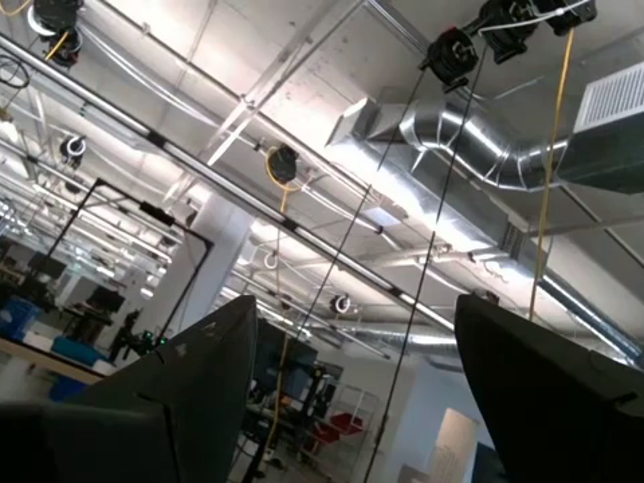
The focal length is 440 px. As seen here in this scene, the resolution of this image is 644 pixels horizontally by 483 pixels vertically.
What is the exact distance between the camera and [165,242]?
188.45 inches

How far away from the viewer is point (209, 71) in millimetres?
3062

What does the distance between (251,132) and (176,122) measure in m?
0.766

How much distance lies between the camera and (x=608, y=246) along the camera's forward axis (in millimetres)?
2878

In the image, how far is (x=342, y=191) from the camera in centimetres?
373.0

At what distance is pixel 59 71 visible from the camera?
315.0cm

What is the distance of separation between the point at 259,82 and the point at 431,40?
3.880 ft

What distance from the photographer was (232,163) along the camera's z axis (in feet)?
13.133

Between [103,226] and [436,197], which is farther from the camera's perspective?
[103,226]

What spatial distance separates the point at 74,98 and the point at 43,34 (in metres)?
0.482

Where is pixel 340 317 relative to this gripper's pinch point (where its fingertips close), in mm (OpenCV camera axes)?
(219, 948, 5441)

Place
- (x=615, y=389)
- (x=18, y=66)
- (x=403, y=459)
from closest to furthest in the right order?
1. (x=615, y=389)
2. (x=18, y=66)
3. (x=403, y=459)

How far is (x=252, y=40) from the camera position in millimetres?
2655

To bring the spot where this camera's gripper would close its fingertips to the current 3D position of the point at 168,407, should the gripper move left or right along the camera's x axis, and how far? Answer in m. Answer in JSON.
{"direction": "left", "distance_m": 0.029}

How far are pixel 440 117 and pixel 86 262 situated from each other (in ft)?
13.837

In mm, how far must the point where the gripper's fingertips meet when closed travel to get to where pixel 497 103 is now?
2446

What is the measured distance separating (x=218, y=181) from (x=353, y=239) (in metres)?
1.488

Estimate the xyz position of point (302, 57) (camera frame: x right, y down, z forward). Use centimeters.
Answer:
(-11.3, -105.4, 248.6)

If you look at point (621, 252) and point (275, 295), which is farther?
point (275, 295)

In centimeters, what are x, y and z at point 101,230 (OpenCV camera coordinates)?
(-246.3, -12.7, 478.7)

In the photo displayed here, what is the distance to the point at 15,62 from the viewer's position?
3.173m

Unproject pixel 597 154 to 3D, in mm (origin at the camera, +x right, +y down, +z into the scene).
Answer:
(1071, -336, 1696)

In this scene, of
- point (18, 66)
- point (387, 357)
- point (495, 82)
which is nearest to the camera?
point (495, 82)

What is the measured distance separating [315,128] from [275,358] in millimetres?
1613

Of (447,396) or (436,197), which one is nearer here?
(436,197)

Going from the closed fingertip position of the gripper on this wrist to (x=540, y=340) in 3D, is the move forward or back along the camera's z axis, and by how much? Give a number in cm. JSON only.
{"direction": "back", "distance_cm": 3.1}

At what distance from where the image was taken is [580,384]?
0.064 meters
